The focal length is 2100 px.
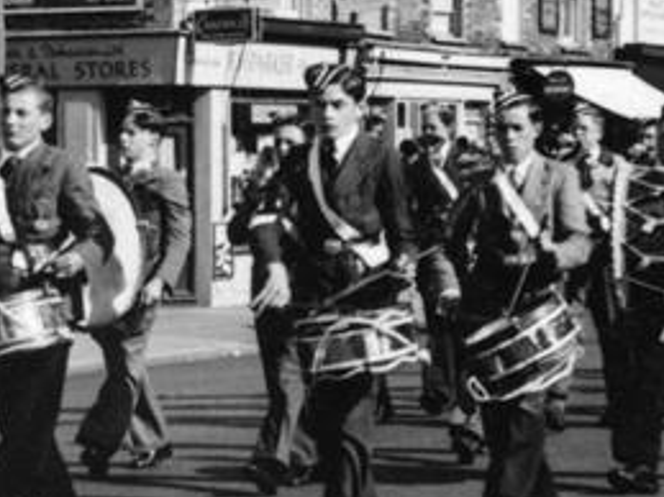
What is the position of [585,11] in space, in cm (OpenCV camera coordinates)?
(469, -440, 3934)

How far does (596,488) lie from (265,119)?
1979 centimetres

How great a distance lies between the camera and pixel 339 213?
861 cm

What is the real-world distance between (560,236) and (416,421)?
4.96m

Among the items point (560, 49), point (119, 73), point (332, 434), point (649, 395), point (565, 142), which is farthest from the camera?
point (560, 49)

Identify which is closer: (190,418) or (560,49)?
(190,418)

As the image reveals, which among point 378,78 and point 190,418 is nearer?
point 190,418

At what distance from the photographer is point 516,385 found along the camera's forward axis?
928cm

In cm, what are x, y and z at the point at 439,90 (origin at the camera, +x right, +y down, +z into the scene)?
(176, -259, 3473)

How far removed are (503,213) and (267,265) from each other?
1.14 m

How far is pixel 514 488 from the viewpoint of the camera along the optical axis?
926 cm

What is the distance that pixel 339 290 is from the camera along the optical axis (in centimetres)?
860

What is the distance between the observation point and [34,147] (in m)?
8.79

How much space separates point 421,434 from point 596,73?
26127 millimetres

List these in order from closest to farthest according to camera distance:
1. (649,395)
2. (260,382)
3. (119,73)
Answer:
(649,395), (260,382), (119,73)

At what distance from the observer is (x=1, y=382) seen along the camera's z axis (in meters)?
8.66

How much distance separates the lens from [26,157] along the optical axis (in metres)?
8.77

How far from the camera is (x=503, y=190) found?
9676mm

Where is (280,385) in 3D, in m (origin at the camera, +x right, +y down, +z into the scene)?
(-0.27, 0.73, 11.20)

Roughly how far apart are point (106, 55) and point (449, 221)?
19.5 meters

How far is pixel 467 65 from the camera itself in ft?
116

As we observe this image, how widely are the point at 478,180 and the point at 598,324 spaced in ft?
10.6

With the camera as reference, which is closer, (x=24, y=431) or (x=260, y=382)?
(x=24, y=431)
